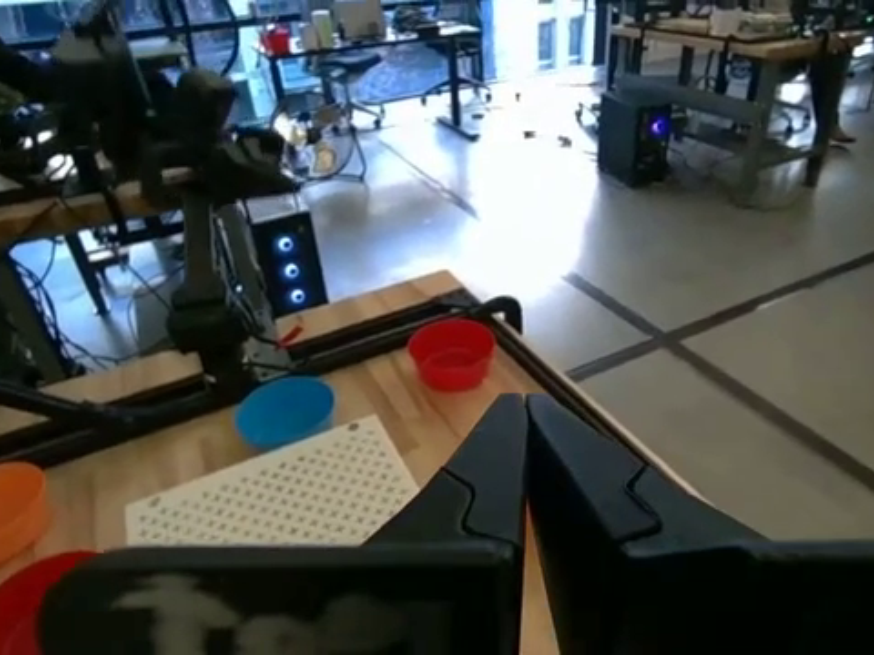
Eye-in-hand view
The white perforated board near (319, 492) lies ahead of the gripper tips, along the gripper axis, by 307 mm.
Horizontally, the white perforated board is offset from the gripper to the left.
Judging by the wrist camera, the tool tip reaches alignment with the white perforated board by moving down.
